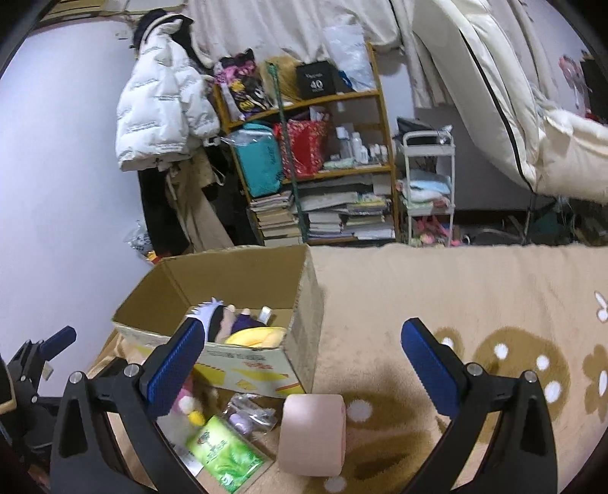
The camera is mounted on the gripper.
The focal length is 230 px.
Which lies at the greater depth: the spot at (382, 213) or the spot at (331, 70)? The spot at (382, 213).
Work out how far the spot at (331, 70) is from the spot at (120, 326). 102.7 cm.
Estimate depth: the spot at (120, 326). 20.5 cm.
